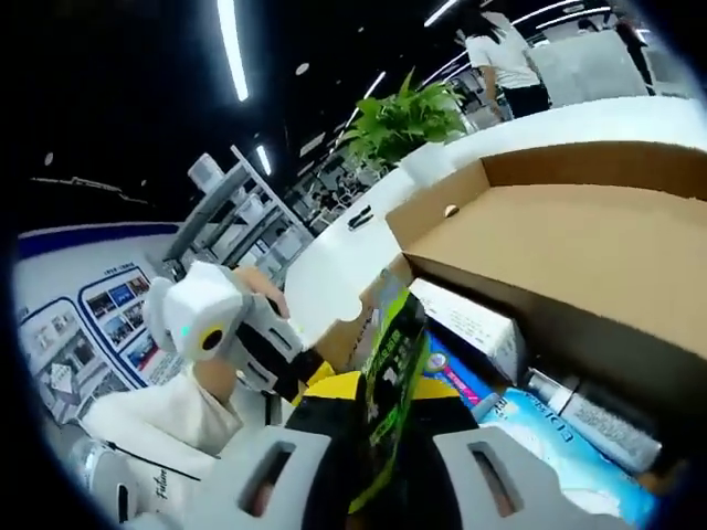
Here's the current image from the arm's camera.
**i need the depth for the white counter at (519, 127)
Answer in cm. Roughly is fine. Number only.**
59

**i need the depth for the spot at pixel (181, 309)
Answer in cm. Roughly is fine. Number only.**
13

**i need the depth for the spot at pixel (244, 345)
Answer in cm. Roughly is fine. Number only.**
18

